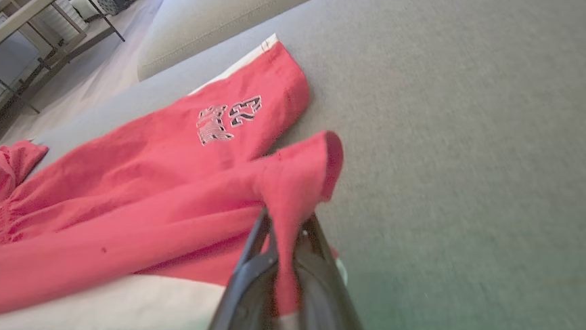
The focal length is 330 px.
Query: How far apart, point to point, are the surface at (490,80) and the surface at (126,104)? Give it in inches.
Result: 16.5 in
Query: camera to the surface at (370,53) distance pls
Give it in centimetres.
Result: 27.3 cm
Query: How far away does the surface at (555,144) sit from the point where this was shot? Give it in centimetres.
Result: 17.0 cm
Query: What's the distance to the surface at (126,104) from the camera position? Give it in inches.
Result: 17.5 in
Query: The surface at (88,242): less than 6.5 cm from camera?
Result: no
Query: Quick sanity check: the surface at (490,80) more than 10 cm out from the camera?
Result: yes
